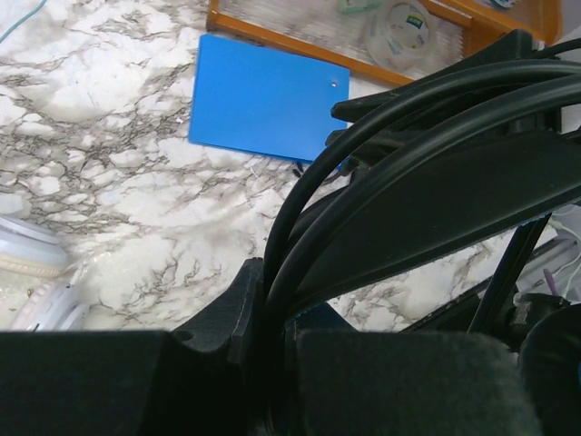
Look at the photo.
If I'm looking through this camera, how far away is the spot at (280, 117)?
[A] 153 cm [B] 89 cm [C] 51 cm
C
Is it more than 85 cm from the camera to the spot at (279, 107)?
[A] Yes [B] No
B
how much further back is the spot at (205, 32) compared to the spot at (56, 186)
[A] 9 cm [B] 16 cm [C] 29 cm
A
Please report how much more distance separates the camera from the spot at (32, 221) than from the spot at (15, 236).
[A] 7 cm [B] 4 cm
A
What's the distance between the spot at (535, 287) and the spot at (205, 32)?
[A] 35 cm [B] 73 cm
B
